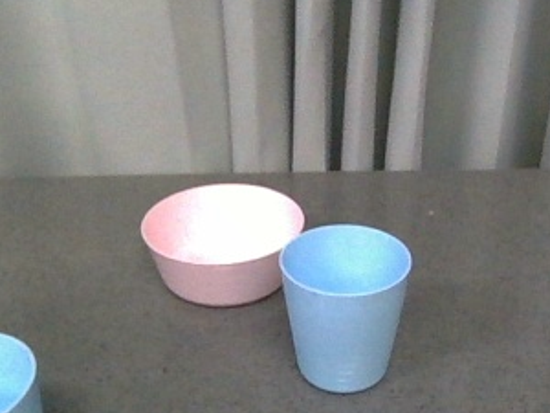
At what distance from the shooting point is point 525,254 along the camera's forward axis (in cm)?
58.1

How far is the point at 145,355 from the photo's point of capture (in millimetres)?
478

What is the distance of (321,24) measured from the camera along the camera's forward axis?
25.48 inches

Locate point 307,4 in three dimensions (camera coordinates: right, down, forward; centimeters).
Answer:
(2.8, -16.8, 63.6)

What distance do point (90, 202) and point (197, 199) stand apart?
0.142 meters

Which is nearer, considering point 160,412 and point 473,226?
point 160,412

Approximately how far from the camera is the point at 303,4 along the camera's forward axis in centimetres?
63.8

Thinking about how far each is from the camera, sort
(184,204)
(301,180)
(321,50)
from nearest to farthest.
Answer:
(184,204)
(321,50)
(301,180)

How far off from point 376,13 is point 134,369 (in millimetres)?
370

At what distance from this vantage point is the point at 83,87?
0.702 metres

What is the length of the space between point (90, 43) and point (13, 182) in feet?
0.529

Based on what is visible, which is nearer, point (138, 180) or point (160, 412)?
point (160, 412)

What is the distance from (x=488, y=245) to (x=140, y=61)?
0.346 meters

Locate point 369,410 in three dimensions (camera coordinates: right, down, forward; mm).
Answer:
(56, 121, 423)

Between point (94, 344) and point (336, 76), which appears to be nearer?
point (94, 344)

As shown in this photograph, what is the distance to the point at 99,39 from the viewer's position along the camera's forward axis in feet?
2.205

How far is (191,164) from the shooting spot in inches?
28.70

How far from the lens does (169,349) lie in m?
0.482

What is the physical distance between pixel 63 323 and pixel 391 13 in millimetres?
384

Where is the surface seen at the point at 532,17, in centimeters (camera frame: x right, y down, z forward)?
(23.3, -17.0, 67.0)

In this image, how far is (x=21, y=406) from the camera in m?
0.339

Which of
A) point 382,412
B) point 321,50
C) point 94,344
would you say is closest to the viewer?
point 382,412

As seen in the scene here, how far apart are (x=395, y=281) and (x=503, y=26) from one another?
0.358 metres
